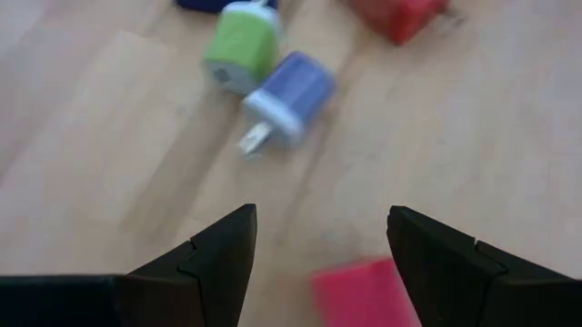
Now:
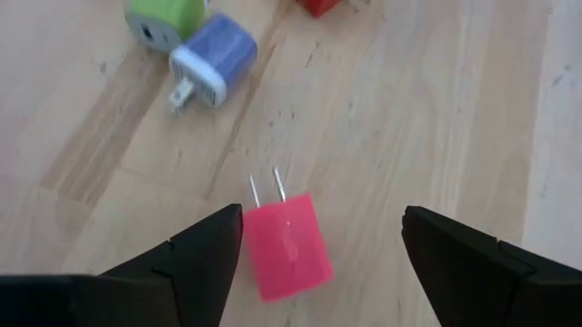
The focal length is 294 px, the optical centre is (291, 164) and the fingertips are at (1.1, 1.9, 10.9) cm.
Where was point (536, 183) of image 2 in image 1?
out of view
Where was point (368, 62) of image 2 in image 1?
[459, 92]
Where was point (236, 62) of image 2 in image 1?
[313, 101]
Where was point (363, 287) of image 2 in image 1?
out of view
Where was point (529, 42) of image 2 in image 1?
out of view
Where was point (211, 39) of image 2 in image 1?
[287, 79]
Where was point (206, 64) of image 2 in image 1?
[282, 105]
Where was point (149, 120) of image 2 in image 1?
[221, 164]
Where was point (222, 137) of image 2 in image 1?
[296, 179]
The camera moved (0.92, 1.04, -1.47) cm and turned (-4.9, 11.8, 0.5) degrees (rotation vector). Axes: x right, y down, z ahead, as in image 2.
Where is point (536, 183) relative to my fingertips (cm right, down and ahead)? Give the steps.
Match in image 1: out of view, so can't triangulate
Estimated depth ≈ 19.1 cm
Right of the camera ≈ 16.2 cm
Down from the camera ≈ 1.2 cm
Offset = (right, down, depth) − fingertips = (16.2, 1.2, 19.1) − (1.1, 1.9, 10.9) = (15.1, -0.7, 8.2) cm
Is that point where the fingertips would close? no
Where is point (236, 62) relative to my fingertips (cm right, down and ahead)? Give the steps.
Match in image 1: (313, 101)
Lens distortion: small
Corrected for the turn = (313, 101) rotated by (4.9, -11.8, -0.5) degrees = (251, 74)
Parallax in x = 251 − 236 = 15 px
Pixels from centre = 251 − 291 = -40 px
Depth = (focal length × move right − pixels from centre × move ahead) ÷ parallax = (294 × 0.92 − (-40) × (-1.47)) ÷ 15 = (270.48 − 58.8) ÷ 15 = 211.68 ÷ 15 = 14.1 cm
Right of the camera = (x − centre x) × depth ÷ focal length = (236 − 291) × 14.1 ÷ 294 = -2.6 cm
Down from the camera = (y − centre y) × depth ÷ focal length = (62 − 164) × 14.1 ÷ 294 = -4.9 cm
Offset = (right, down, depth) − fingertips = (-2.6, -4.9, 14.1) − (1.1, 1.9, 10.9) = (-3.7, -6.8, 3.2) cm
Is that point where the fingertips would close? no
